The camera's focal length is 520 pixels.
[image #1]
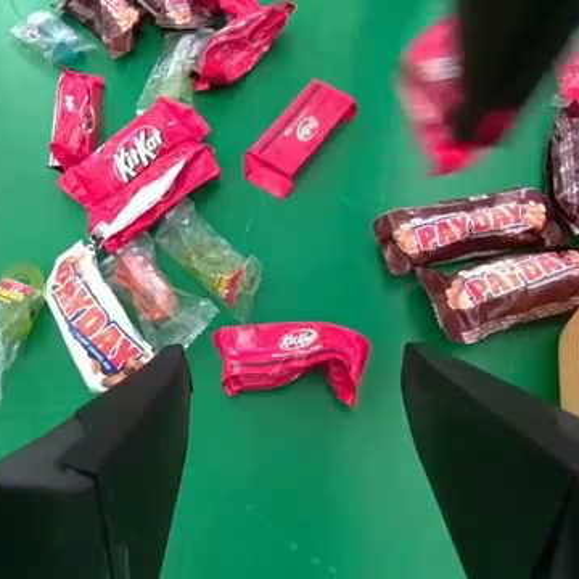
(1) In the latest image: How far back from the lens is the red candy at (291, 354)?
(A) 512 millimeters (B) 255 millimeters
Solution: B
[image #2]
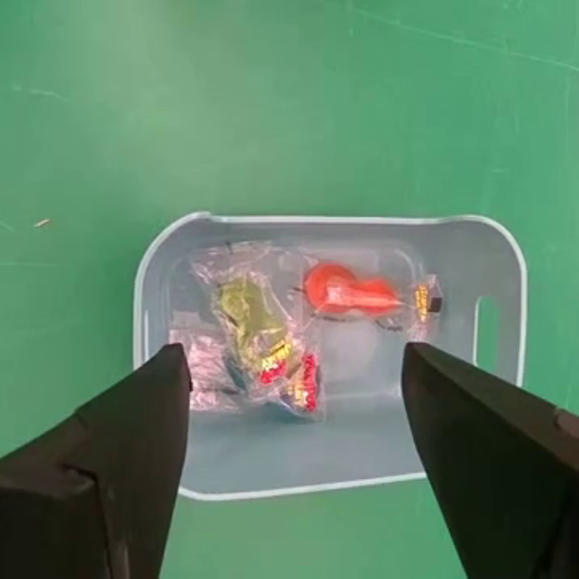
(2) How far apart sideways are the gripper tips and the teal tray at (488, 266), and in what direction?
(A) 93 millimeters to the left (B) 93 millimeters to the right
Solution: B
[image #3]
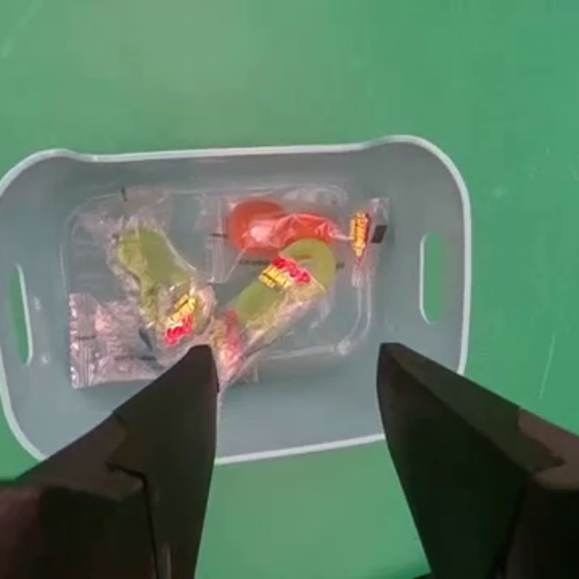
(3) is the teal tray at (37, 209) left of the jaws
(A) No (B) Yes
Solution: B
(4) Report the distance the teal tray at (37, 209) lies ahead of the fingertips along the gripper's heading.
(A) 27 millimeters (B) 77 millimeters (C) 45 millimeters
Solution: B
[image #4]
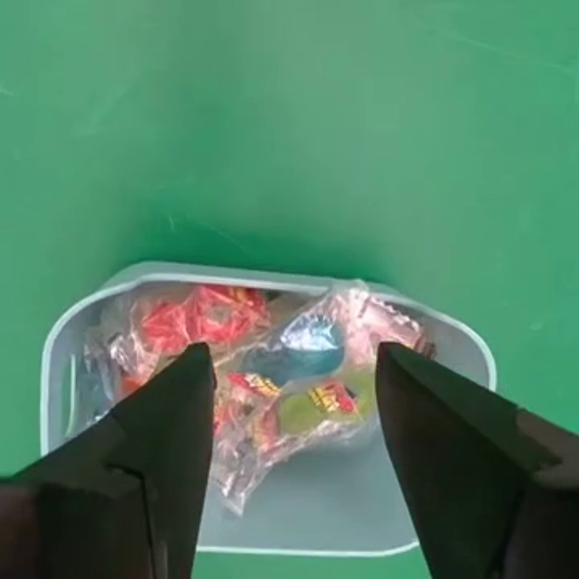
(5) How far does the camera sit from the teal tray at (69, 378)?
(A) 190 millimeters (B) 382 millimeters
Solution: A
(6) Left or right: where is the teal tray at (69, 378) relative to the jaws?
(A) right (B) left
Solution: B
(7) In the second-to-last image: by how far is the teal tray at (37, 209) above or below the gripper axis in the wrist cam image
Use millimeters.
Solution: 19 millimeters up.
